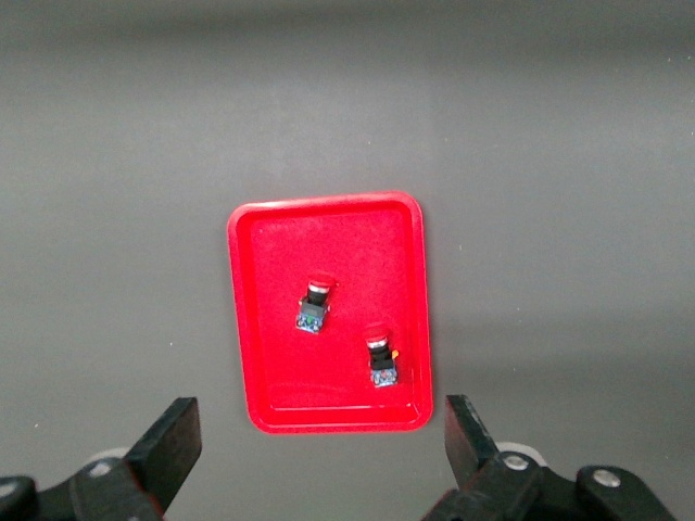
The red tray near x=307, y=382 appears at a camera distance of 62.0 cm.
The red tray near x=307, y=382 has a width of 27.0 cm.
